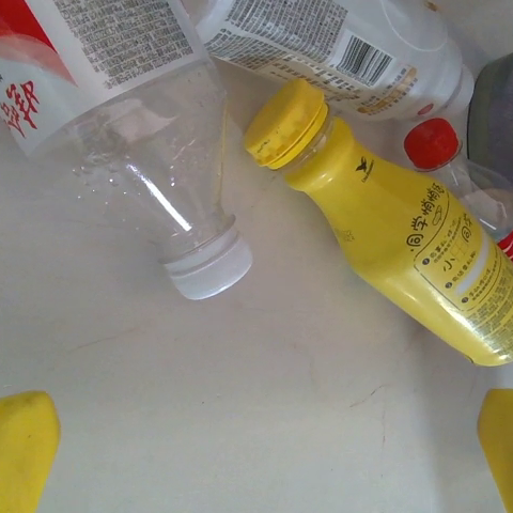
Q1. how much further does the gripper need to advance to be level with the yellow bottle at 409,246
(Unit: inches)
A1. Close to 4.7 in.

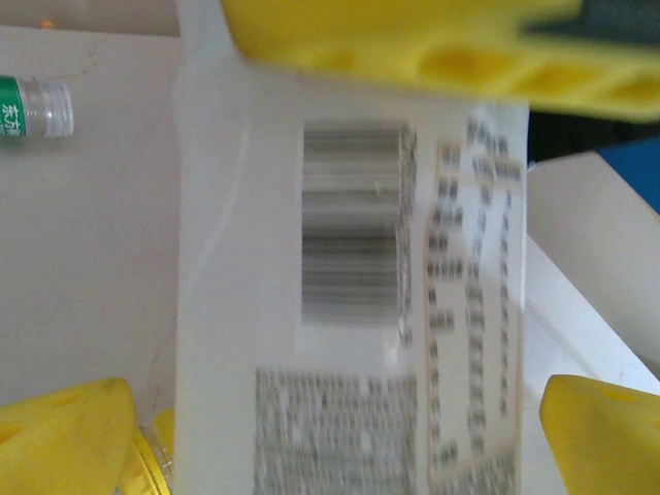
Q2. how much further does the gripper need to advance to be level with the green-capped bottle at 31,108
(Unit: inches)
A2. Close to 8.6 in.

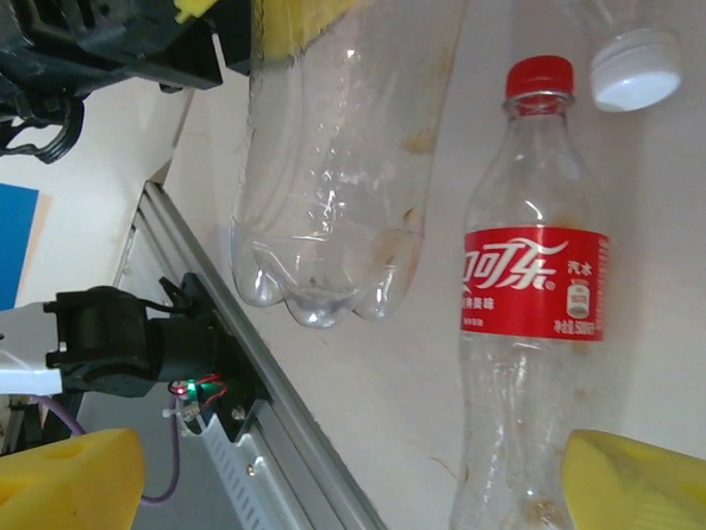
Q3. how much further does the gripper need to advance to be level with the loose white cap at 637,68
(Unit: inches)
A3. Close to 5.2 in.

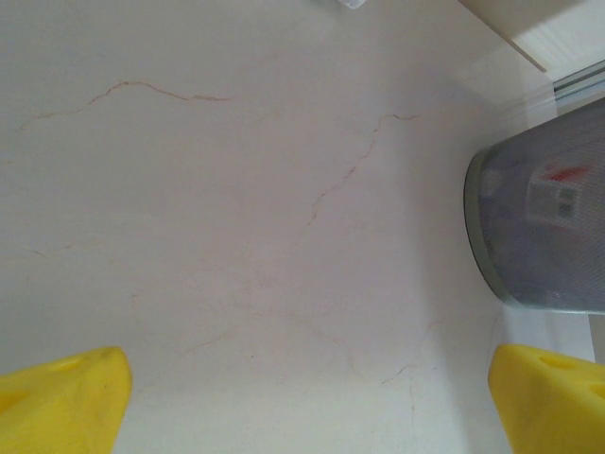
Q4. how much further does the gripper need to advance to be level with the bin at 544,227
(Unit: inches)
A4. Close to 10.4 in.

